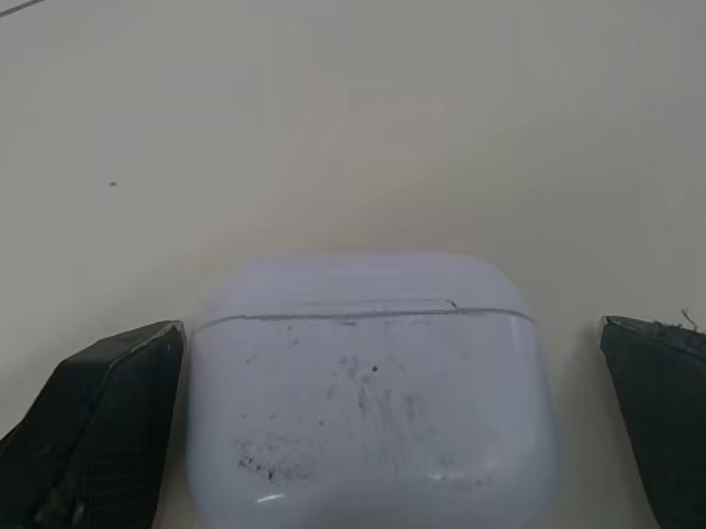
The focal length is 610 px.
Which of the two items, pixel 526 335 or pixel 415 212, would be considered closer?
pixel 526 335

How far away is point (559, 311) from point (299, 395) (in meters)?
0.05

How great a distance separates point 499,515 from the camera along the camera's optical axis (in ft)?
0.24

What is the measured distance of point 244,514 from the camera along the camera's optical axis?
72mm

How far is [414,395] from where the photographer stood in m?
0.08

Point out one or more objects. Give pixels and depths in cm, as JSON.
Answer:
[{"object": "earbud case", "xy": [370, 411], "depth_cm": 7.6}]

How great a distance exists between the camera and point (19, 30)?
14.3 centimetres

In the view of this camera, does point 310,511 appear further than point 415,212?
No

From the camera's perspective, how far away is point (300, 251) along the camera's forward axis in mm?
102

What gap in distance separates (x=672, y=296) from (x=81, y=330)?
0.10 metres

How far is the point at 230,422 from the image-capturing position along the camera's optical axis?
7.7 centimetres

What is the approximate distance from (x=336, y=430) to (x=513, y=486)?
23 mm

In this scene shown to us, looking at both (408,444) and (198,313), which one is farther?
(198,313)

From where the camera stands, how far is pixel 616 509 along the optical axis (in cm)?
8.4

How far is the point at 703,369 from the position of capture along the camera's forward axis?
0.07 meters

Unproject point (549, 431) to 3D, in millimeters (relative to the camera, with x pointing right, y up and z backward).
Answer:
(27, -23, -82)

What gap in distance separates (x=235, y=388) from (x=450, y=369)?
0.092 ft

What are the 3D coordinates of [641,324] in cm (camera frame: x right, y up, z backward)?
(4.3, -0.9, -9.0)
